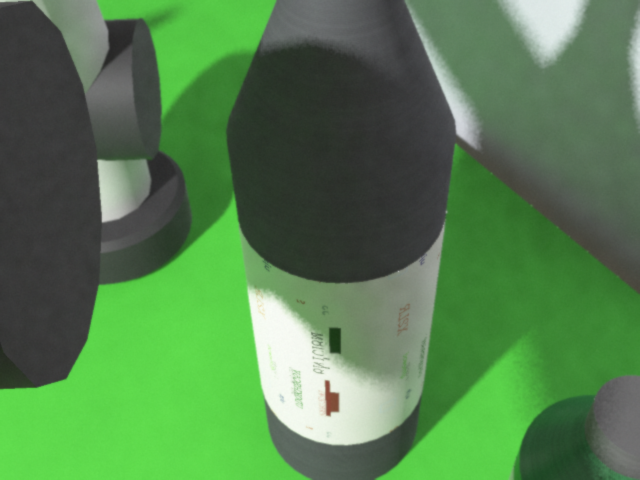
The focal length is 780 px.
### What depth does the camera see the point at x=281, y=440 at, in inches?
14.4 inches

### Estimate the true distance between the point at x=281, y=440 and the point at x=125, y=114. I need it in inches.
6.8 inches

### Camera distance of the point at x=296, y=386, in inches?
12.4 inches

